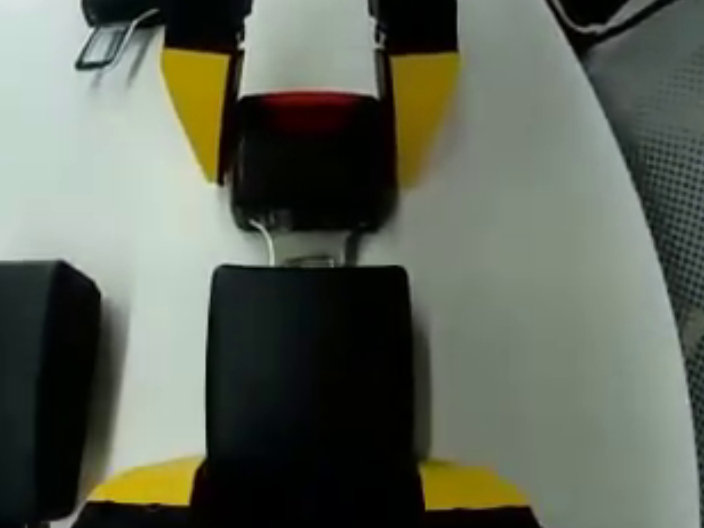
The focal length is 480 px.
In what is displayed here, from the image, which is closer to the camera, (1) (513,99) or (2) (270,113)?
(2) (270,113)

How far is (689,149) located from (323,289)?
0.583ft

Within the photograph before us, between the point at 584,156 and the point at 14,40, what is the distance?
285 mm

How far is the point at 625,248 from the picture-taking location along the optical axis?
0.555 ft

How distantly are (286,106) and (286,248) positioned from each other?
4.7 centimetres

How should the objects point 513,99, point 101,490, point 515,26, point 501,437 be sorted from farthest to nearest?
point 515,26
point 513,99
point 501,437
point 101,490

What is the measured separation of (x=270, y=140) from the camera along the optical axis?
152mm

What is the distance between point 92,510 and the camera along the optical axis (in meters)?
0.074

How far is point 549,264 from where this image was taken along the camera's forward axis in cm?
16.4

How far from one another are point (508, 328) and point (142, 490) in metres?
0.117

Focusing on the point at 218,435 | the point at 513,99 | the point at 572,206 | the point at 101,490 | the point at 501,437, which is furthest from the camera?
the point at 513,99

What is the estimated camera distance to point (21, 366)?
0.343ft

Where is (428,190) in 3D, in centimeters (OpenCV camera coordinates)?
(2.8, -2.6, 17.1)

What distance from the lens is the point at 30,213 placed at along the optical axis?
153mm

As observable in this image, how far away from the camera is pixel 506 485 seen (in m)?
0.091

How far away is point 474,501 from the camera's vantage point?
8.6 centimetres

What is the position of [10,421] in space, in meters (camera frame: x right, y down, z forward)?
(-0.088, 0.044, 0.100)

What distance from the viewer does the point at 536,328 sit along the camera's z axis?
0.153 metres

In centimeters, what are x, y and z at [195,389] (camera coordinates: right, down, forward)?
(-4.5, 3.8, 13.5)

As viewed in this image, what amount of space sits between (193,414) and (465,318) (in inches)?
3.49

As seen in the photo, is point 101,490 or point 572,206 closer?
point 101,490

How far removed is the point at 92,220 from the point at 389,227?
0.105 meters

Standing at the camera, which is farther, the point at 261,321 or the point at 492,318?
the point at 492,318
